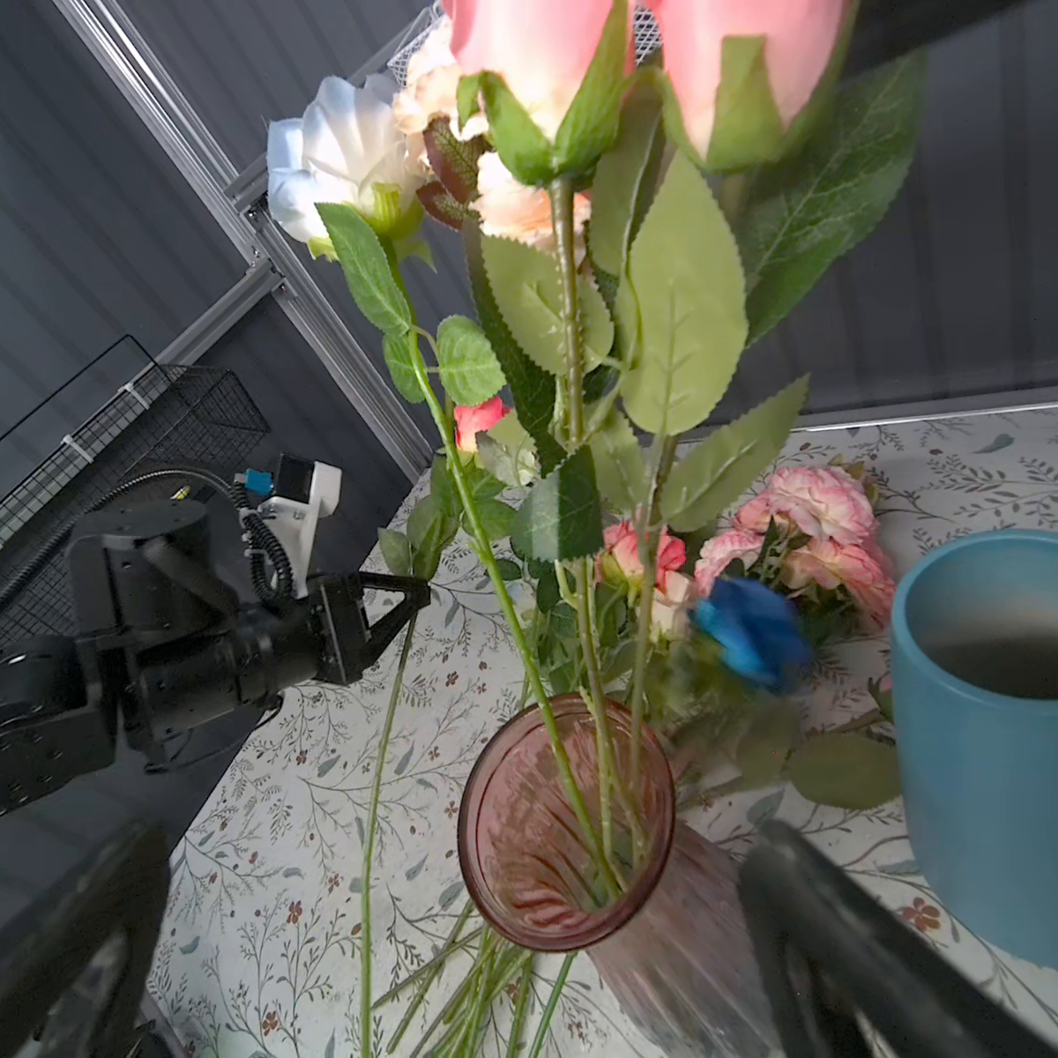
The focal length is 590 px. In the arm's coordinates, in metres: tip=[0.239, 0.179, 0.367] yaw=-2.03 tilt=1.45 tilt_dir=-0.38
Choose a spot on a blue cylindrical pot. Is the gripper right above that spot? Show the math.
Blue cylindrical pot: at (1048, 780)
Where the gripper would land: below the picture
Offset right in the picture ≈ 0.123 m
Offset up in the picture ≈ 0.070 m
Picture right, in the arm's axes = (cos(yaw), sin(yaw)) = (cos(-2.03), sin(-2.03)) = (-0.443, -0.896)
Picture up, in the arm's axes = (-sin(yaw), cos(yaw)) = (0.896, -0.443)
Move = offset right × picture right + offset up × picture up = 0.123 × (-0.443, -0.896) + 0.070 × (0.896, -0.443) = (0.008, -0.141) m
Target = tip + move = (0.239, 0.179) + (0.008, -0.141) = (0.247, 0.038) m
Length of the move = √(0.008² + (-0.141)²) = 0.141 m
Lined up (within 0.02 m)? 0.141 ≥ 0.02, so no
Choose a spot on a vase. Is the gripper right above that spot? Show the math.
Vase: at (666, 942)
Where the gripper would land: below the picture
Offset right in the picture ≈ -0.026 m
Offset up in the picture ≈ 0.069 m
Picture right, in the arm's axes = (cos(yaw), sin(yaw)) = (cos(-2.03), sin(-2.03)) = (-0.443, -0.896)
Picture up, in the arm's axes = (-sin(yaw), cos(yaw)) = (0.896, -0.443)
Move = offset right × picture right + offset up × picture up = -0.026 × (-0.443, -0.896) + 0.069 × (0.896, -0.443) = (0.073, -0.007) m
Target = tip + move = (0.239, 0.179) + (0.073, -0.007) = (0.312, 0.172) m
Length of the move = √(0.073² + (-0.007)²) = 0.073 m
Lined up (within 0.02 m)? 0.073 ≥ 0.02, so no
